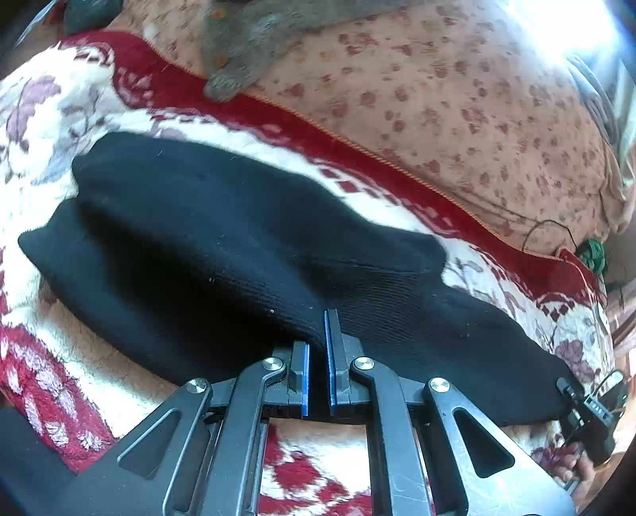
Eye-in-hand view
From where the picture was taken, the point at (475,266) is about 27.8 centimeters away.
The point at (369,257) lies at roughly 15.2 centimeters from the camera.
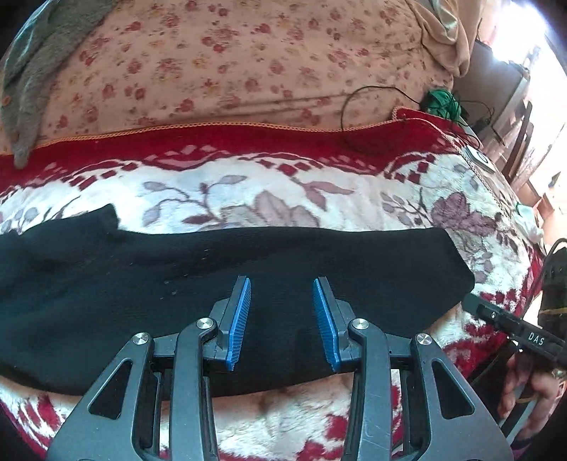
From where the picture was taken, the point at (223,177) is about 23.8 centimeters away.
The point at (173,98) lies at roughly 28.2 centimeters from the camera.
